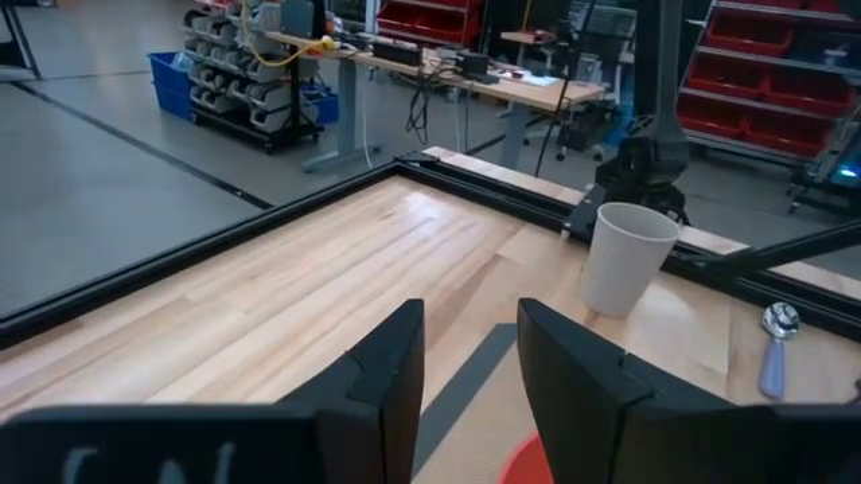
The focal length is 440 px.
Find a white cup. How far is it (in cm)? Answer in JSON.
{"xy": [635, 237], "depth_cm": 42.5}
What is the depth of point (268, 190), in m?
2.568
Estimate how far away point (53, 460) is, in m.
0.035
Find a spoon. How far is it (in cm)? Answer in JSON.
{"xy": [782, 320], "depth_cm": 50.0}
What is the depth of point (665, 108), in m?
0.539
